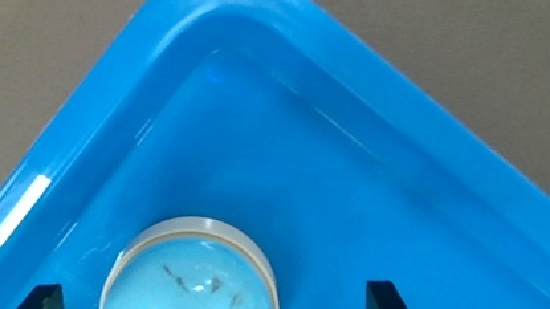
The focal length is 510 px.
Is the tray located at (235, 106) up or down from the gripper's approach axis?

up

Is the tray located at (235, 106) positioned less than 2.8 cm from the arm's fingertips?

no

